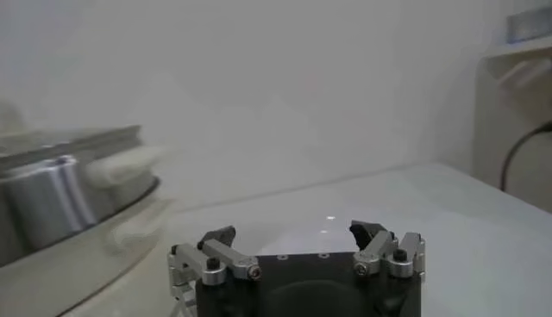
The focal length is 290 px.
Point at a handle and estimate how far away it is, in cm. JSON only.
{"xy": [114, 170], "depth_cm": 24.1}
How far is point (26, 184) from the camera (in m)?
0.21
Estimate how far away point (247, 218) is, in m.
0.56
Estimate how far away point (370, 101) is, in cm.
60.5
